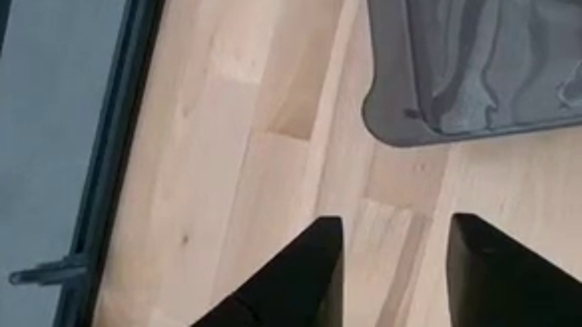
[INFO] camera range to pixel (54, 22): 1795 mm.
[INFO] lens-to-pixel (441, 258) distance: 395 mm.
[INFO] camera-to-pixel (210, 18) distance: 479 mm.
[INFO] pixel (439, 264) to pixel (222, 310) dist: 341 mm.
[INFO] deeper object, pixel (222, 310) vs pixel (449, 180): Pixel (449, 180).
[INFO] depth reading for pixel (284, 36): 450 mm.
[INFO] distance camera to pixel (439, 264): 396 mm.
[INFO] pixel (449, 180) distance from pixel (284, 36): 153 mm.
